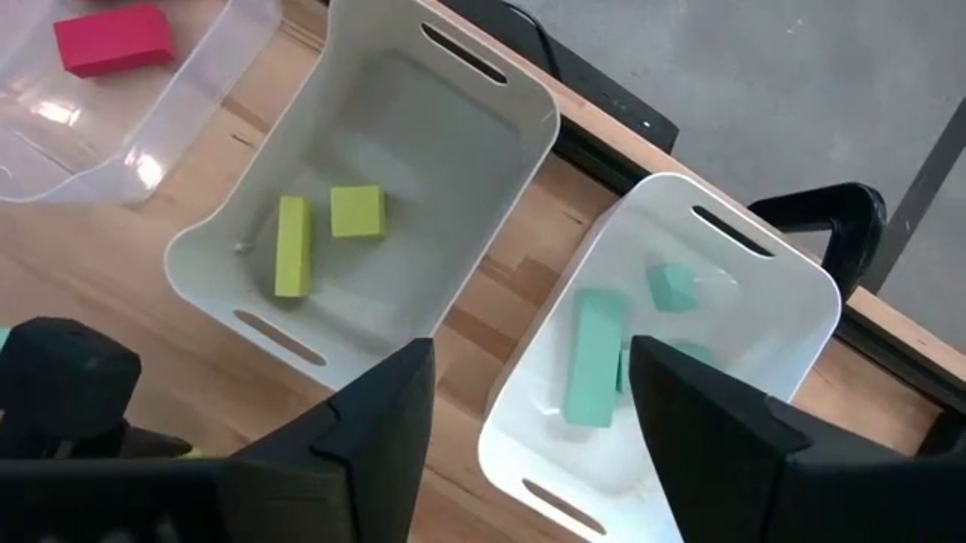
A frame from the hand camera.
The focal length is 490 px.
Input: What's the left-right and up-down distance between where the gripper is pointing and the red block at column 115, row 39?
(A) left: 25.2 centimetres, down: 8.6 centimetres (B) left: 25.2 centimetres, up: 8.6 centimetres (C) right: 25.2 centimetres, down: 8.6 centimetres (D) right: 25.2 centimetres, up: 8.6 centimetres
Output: (B)
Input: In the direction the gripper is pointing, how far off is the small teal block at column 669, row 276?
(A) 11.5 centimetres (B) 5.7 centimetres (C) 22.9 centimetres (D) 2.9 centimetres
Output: (C)
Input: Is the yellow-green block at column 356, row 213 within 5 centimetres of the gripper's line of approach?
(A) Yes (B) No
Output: (B)
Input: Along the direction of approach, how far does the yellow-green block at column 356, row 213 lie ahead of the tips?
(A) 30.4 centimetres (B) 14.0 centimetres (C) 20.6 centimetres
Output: (C)
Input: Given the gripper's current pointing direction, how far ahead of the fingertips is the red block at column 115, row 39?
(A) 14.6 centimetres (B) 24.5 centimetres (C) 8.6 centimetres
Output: (B)
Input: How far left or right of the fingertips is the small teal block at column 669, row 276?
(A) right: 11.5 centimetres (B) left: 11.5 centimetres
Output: (A)
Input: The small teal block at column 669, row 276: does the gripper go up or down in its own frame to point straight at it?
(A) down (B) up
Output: (A)
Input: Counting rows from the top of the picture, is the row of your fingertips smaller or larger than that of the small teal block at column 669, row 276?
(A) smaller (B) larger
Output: (B)
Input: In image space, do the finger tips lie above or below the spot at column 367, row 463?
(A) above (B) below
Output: (A)
